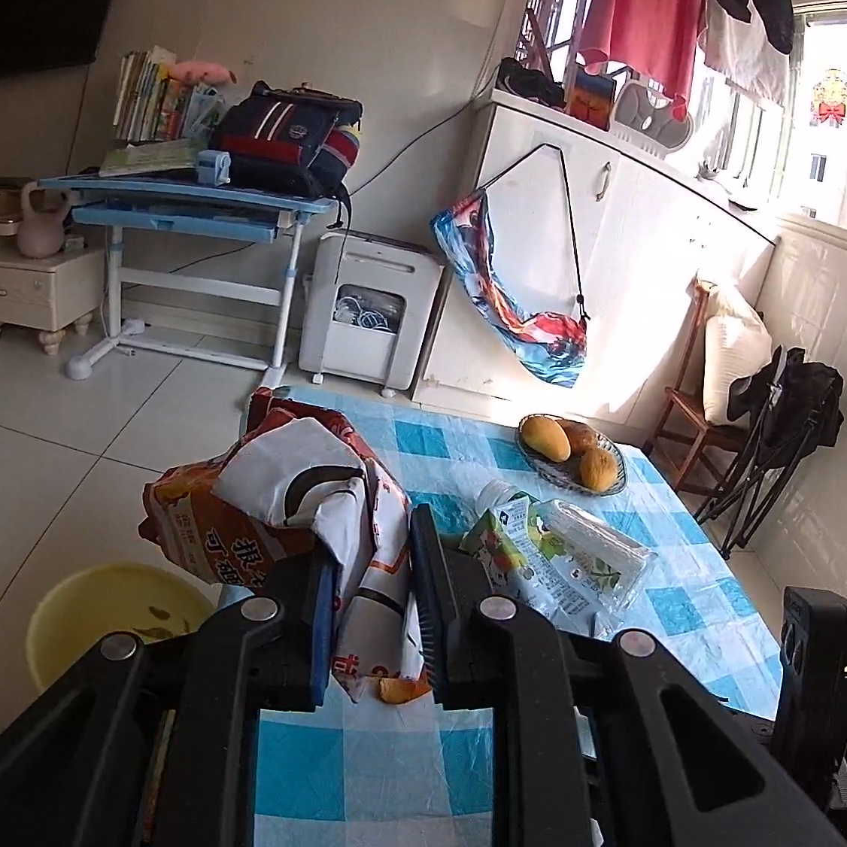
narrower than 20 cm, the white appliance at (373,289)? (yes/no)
No.

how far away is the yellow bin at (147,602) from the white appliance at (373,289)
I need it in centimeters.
103.2 cm.

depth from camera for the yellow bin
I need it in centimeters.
47.5 cm.

